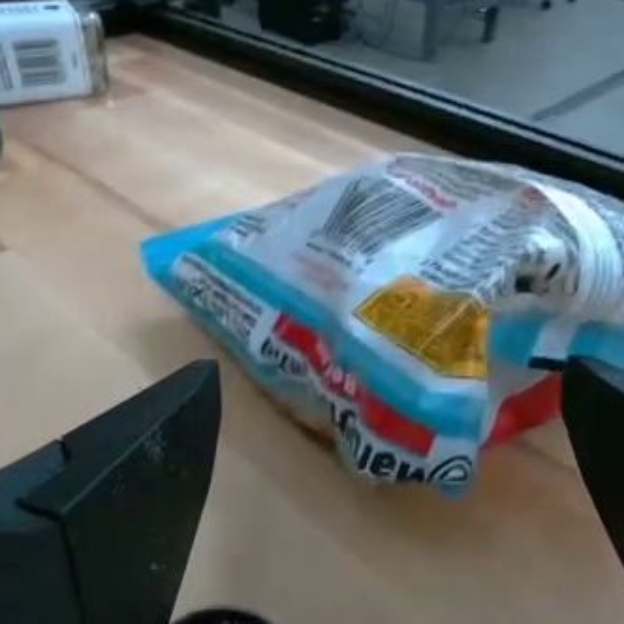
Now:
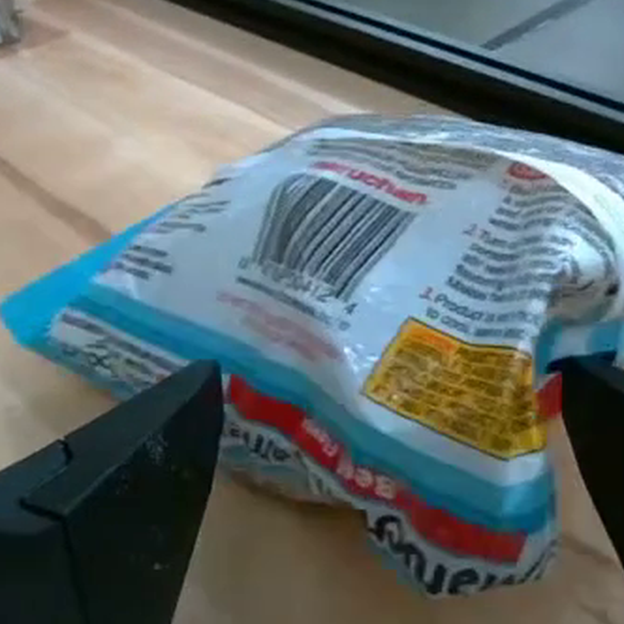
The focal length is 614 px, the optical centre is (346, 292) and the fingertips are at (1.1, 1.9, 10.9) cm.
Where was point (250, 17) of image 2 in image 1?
[311, 85]
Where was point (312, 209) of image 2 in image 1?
[371, 197]
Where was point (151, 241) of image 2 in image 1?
[256, 213]
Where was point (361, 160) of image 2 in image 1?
[421, 174]
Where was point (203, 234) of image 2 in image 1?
[293, 209]
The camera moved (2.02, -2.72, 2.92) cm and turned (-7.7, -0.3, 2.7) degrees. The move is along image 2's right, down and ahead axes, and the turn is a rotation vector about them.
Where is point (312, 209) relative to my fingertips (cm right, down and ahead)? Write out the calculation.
Match in image 1: (371, 197)
Lens distortion: small
Without the rotation = (371, 197) rotated by (7.7, 0.3, -2.7) degrees = (368, 109)
Parallax in y = 109 − 209 = -100 px
Pixels from centre = 109 − 292 = -183 px
Depth = (focal length × move down − pixels from centre × move ahead) / parallax = (614 × (-2.72) − (-183) × 2.92) / (-100) = (-1670.08 − (-534.36)) / (-100) = -1135.72 / (-100) = 11.4 cm
Right of the camera = (x − centre x) × depth / focal length = (312 − 346) × 11.4 / 614 = -0.6 cm
Down from the camera = (y − centre y) × depth / focal length = (209 − 292) × 11.4 / 614 = -1.5 cm
Offset = (right, down, depth) − fingertips = (-0.6, -1.5, 11.4) − (1.1, 1.9, 10.9) = (-1.7, -3.4, 0.5) cm
Would closing now pinch that exact spot? no
